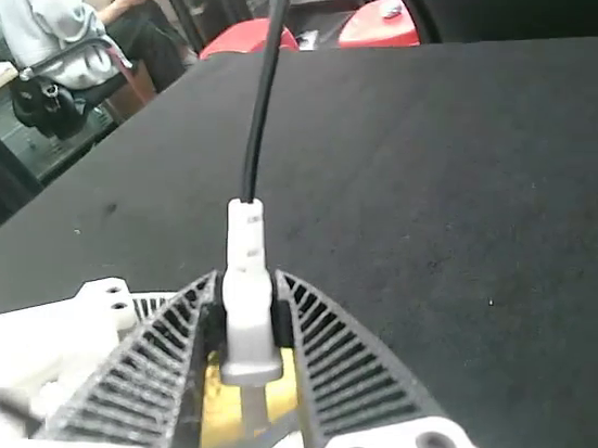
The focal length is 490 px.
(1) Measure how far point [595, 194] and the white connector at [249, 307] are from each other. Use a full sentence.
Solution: The straight-line distance between point [595, 194] and the white connector at [249, 307] is 249 mm.
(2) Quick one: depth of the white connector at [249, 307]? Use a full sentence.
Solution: The white connector at [249, 307] is at a depth of 122 mm.
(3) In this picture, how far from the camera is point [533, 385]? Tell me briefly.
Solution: The photo places point [533, 385] at a depth of 227 mm.
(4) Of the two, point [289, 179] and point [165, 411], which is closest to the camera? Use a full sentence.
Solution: In the comparison between point [289, 179] and point [165, 411], the closer to the camera is point [165, 411].
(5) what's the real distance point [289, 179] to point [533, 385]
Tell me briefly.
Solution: The distance from point [289, 179] to point [533, 385] is 256 mm.
